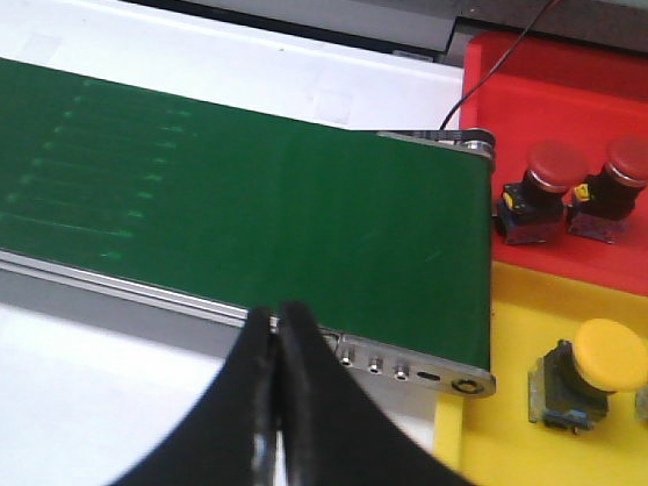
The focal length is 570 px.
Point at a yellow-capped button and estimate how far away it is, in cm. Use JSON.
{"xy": [610, 355], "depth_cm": 28.9}
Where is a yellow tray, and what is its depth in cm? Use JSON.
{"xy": [487, 440], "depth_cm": 33.5}
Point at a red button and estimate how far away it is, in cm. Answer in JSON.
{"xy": [628, 151], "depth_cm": 37.9}
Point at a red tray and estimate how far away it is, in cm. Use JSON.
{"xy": [576, 95], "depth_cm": 52.6}
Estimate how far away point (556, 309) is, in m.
0.383
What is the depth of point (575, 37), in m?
0.487
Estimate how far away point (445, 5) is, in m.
0.496
